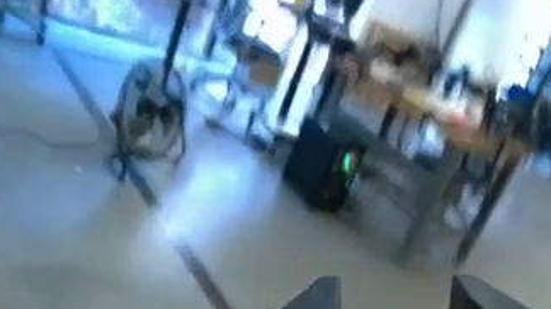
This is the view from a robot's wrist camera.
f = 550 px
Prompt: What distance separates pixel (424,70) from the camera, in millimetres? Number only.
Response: 3839

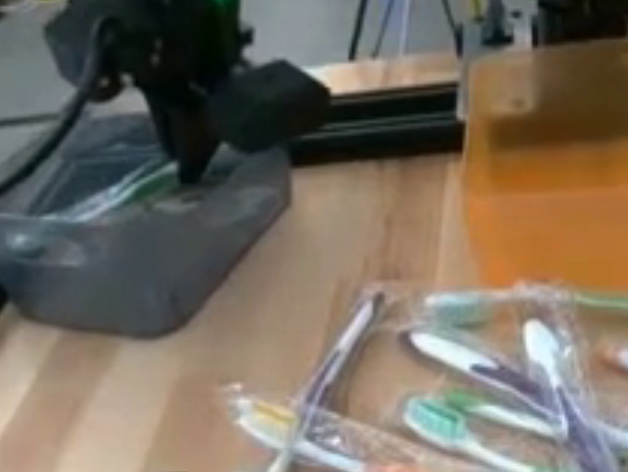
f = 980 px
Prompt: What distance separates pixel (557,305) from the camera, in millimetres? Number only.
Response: 459

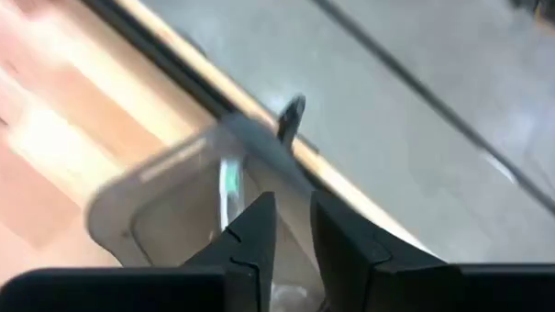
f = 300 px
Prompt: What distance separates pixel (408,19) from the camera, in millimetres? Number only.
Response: 1668

